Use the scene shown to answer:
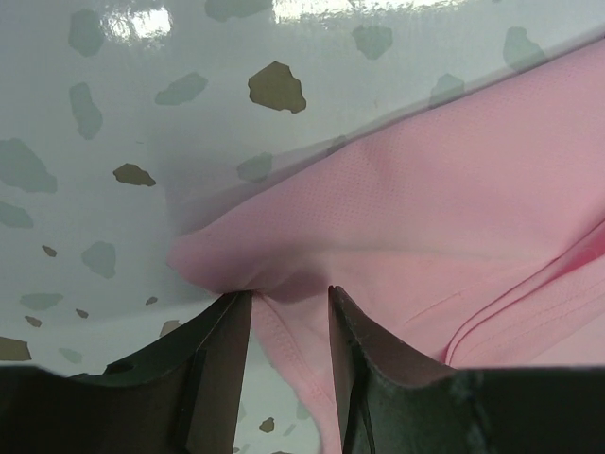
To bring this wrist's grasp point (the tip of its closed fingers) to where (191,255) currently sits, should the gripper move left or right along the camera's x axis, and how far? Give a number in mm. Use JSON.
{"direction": "left", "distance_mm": 34}

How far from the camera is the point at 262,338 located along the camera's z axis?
16.7 cm

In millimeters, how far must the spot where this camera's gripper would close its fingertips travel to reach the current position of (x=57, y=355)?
99

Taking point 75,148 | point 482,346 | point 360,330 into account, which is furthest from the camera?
point 482,346

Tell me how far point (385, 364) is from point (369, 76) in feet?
0.307

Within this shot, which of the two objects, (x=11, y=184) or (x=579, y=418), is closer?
(x=579, y=418)

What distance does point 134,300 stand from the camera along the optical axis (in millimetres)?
146

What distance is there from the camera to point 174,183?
0.127 metres

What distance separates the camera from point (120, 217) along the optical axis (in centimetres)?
12.9

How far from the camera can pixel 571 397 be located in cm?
3.2

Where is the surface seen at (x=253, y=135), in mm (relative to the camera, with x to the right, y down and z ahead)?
(-19, -32, 125)

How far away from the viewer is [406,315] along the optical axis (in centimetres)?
17.3

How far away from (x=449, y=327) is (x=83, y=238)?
16.6 centimetres

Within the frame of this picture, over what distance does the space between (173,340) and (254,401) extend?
117 millimetres

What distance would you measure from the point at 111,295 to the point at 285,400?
0.104 m

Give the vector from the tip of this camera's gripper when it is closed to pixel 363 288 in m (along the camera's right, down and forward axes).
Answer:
(0.032, 0.001, 0.014)

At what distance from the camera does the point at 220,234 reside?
0.426 ft

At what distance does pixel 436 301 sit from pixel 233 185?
109mm

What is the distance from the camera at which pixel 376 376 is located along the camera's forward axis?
63 millimetres

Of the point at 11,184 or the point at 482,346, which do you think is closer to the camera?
the point at 11,184

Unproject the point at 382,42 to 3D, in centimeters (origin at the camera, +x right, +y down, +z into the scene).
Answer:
(2.4, -6.1, 11.9)

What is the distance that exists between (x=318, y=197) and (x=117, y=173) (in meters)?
0.068

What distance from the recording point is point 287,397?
0.630ft

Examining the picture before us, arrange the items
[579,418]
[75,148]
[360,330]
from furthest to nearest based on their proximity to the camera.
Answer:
[75,148], [360,330], [579,418]

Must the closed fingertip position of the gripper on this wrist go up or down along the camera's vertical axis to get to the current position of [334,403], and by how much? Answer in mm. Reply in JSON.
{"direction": "down", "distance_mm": 70}

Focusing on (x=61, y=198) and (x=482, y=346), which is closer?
(x=61, y=198)

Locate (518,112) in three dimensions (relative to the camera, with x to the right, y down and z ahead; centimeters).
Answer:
(7.8, -4.4, 13.6)
